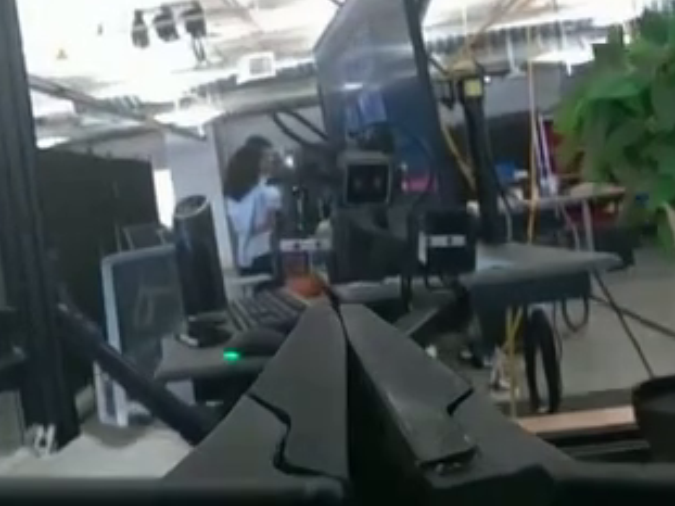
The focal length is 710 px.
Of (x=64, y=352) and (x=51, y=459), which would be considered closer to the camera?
(x=51, y=459)

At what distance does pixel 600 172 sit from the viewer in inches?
24.48

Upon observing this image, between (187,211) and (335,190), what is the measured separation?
5.014ft

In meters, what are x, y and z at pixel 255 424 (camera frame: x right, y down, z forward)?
(-0.008, 0.016, 0.069)

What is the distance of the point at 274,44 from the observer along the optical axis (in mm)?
5111

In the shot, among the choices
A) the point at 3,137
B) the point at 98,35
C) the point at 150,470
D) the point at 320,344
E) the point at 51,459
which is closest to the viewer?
the point at 320,344

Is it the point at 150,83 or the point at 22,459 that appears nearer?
the point at 22,459

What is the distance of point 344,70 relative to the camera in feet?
5.242

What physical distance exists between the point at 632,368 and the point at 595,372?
171 mm

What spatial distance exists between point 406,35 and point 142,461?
0.827m

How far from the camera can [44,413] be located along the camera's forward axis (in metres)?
0.763

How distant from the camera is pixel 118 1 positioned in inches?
187.83

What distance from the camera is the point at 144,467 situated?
0.606m

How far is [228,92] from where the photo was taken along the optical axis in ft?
16.659

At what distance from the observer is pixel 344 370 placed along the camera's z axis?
87 millimetres

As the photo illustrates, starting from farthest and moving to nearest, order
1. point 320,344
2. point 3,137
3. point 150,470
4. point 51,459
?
point 3,137, point 51,459, point 150,470, point 320,344

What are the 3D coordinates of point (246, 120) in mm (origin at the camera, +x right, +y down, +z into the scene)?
(-685, -981, 5137)

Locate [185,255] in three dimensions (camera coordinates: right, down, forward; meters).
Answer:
(-0.473, 0.006, 2.145)

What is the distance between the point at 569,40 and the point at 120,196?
132.74 inches

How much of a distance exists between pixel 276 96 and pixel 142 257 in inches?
106.81

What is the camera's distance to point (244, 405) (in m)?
0.072

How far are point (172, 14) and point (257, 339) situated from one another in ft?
13.869
